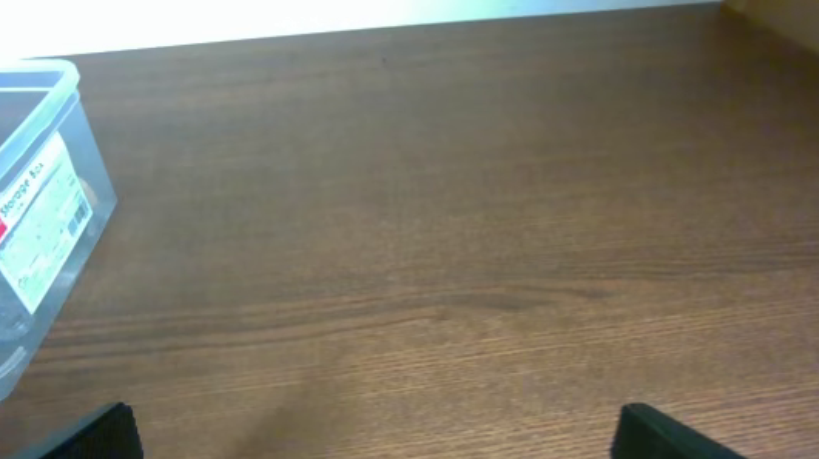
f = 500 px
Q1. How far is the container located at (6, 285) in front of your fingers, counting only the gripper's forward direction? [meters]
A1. 0.129 m

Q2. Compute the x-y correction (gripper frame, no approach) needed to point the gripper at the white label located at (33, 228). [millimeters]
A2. Left by 169 mm, down by 24 mm

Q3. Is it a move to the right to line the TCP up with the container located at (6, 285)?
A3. Nope

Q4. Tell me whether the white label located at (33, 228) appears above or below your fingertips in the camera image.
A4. Above

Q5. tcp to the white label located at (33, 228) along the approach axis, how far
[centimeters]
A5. 15.5 cm

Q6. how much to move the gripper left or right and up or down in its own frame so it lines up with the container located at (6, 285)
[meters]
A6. Left by 0.170 m, down by 0.042 m

